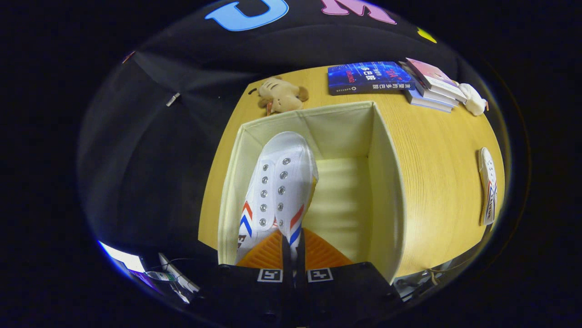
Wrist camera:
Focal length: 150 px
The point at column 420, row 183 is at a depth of 9.1 in.
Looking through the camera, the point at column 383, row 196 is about 6.7 in away.
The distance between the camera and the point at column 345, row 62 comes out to 19.6 in.
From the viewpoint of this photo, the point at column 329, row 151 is 11.0 in away.
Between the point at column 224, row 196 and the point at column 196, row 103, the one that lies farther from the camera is the point at column 196, row 103.
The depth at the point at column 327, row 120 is 7.5 in.
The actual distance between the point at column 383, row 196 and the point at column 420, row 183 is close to 6.2 in.
